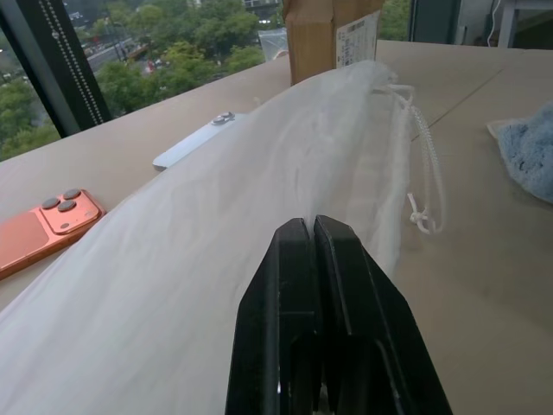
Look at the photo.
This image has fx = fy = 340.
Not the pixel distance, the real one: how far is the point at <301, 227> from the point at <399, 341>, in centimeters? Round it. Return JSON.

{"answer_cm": 4}

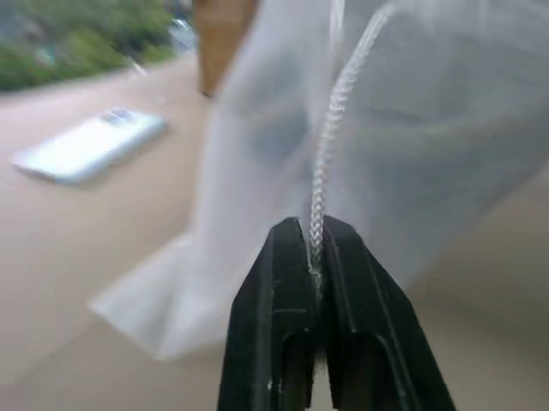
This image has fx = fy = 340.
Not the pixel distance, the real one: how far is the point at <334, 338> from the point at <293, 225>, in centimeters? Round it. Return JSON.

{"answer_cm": 3}

